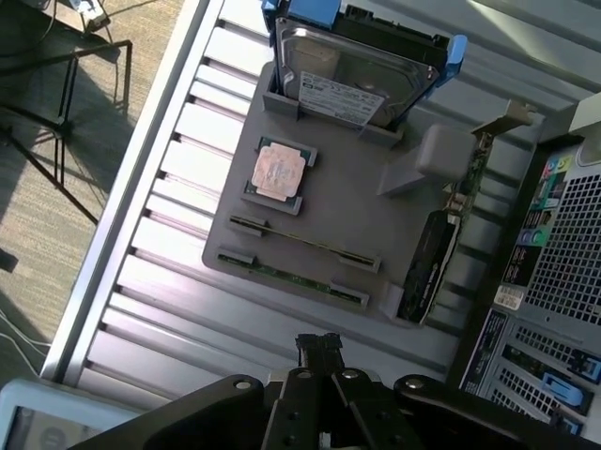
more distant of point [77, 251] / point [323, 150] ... point [77, 251]
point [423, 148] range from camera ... 8.9 inches
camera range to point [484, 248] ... 14.4 inches
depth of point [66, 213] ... 46.7 inches
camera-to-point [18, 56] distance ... 46.3 inches
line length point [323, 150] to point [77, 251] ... 44.3 inches
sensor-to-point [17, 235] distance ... 46.8 inches
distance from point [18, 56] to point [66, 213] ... 20.7 inches
